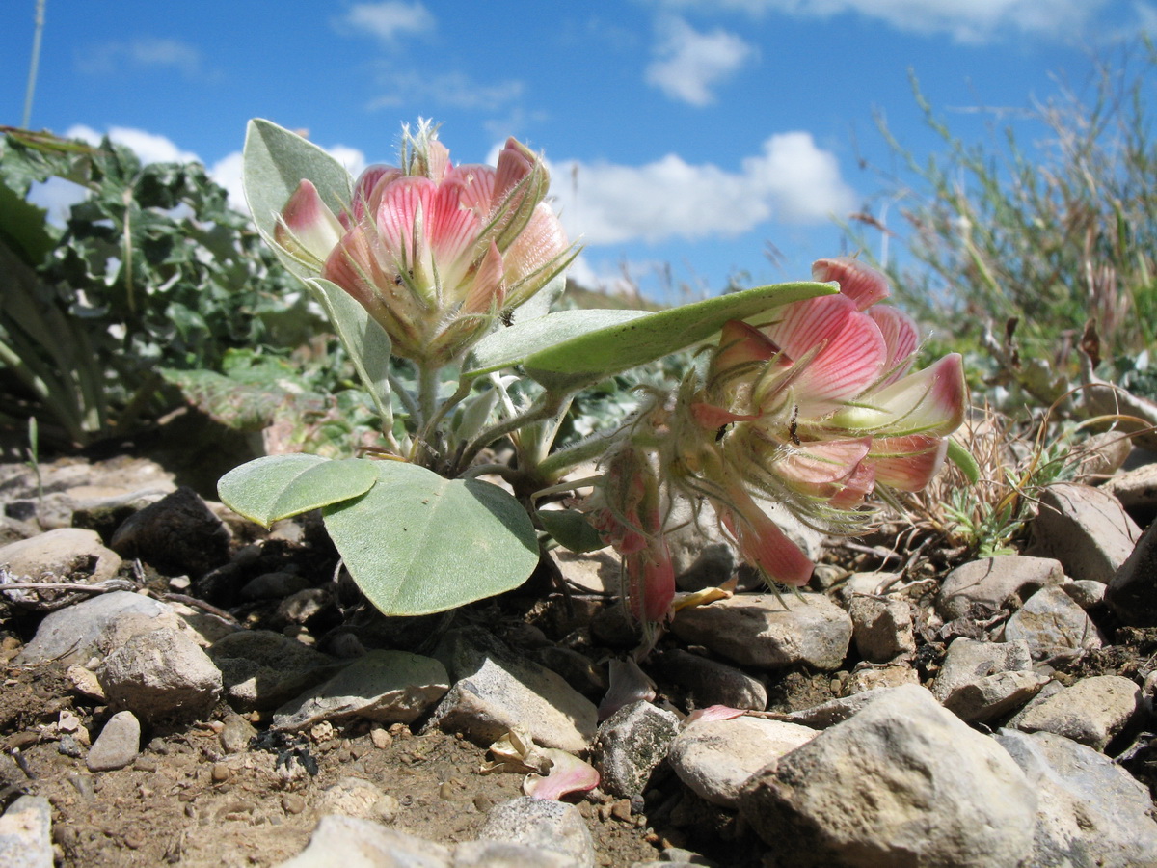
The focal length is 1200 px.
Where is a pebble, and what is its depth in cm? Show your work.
Pixel: (770, 631)
Edges: (671, 624), (849, 636)
Apparent size = sqrt((849 - 671)**2 + (636 - 624)**2) = 178 px
True size ~ 2.7 cm
Distance = focal length * true size / apparent size = 1200 * 2.7 / 178 = 18.2 cm
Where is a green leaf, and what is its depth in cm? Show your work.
Pixel: (619, 337)
Edges: (463, 371), (838, 288)
Apparent size = sqrt((838 - 463)**2 + (371 - 288)**2) = 384 px
True size ~ 4.8 cm
Distance = focal length * true size / apparent size = 1200 * 4.8 / 384 = 15.0 cm
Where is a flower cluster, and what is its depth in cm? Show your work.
Pixel: (802, 421)
Edges: (611, 539), (958, 355)
Apparent size = sqrt((958 - 611)**2 + (539 - 355)**2) = 393 px
True size ~ 5.2 cm
Distance = focal length * true size / apparent size = 1200 * 5.2 / 393 = 15.9 cm
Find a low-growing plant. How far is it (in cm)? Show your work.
Pixel: (525, 364)
Edges: (259, 230), (959, 456)
Apparent size = sqrt((959 - 259)**2 + (456 - 230)**2) = 736 px
True size ~ 10.0 cm
Distance = focal length * true size / apparent size = 1200 * 10.0 / 736 = 16.3 cm
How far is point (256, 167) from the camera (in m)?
0.191
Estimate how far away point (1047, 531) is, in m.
0.211
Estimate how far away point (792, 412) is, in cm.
15.6
